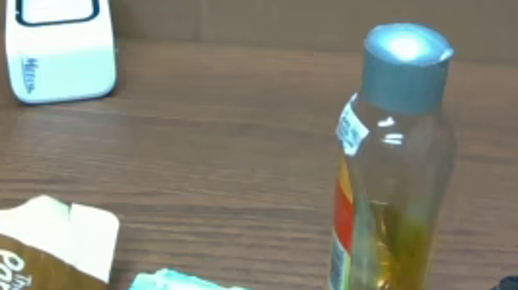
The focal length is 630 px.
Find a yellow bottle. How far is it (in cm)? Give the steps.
Location: (394, 133)
Endpoints: (336, 188), (442, 198)
Apparent size = sqrt((442 - 336)**2 + (198 - 188)**2) = 106 px
Physical size ~ 4.0 cm
Depth = focal length * physical size / apparent size = 630 * 4.0 / 106 = 23.8 cm
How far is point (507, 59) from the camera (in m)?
0.58
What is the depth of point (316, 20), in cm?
61.3
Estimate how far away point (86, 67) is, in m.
0.53
